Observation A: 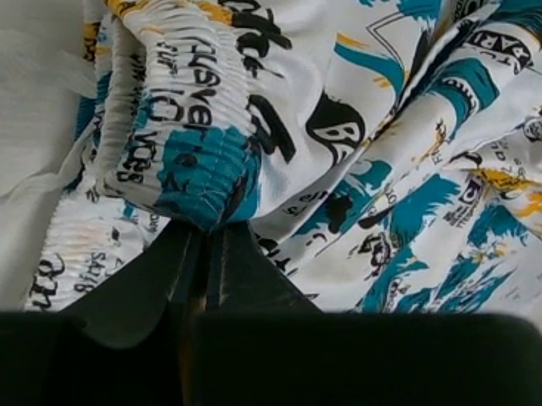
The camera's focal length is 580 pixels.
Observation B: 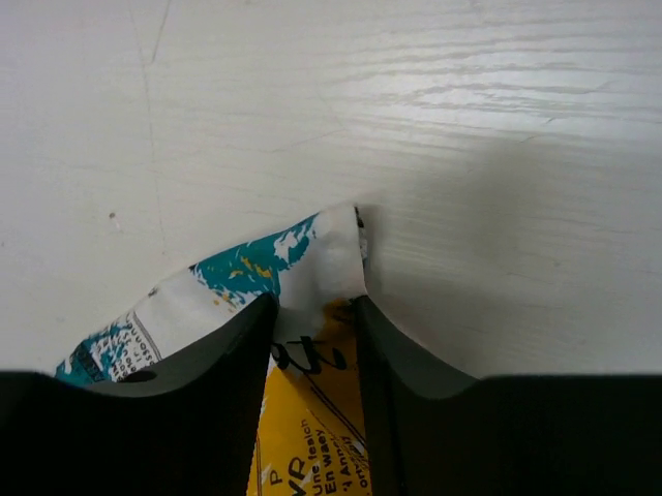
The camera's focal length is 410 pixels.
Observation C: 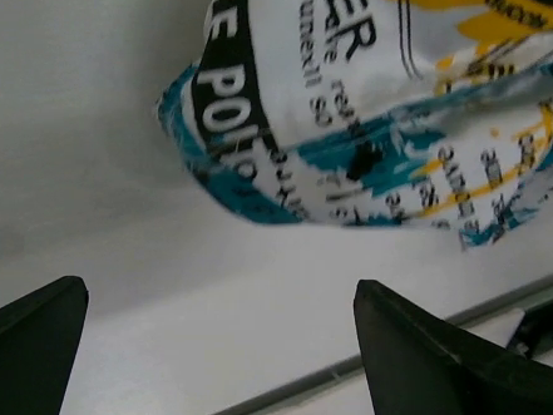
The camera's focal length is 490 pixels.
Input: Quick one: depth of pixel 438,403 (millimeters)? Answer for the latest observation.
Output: approx. 88mm
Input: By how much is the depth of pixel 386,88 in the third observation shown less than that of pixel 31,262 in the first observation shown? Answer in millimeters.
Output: 139mm
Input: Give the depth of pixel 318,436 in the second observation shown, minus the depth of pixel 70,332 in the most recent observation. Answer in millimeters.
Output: 24mm
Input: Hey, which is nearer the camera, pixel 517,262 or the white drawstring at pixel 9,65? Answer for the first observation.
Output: the white drawstring at pixel 9,65
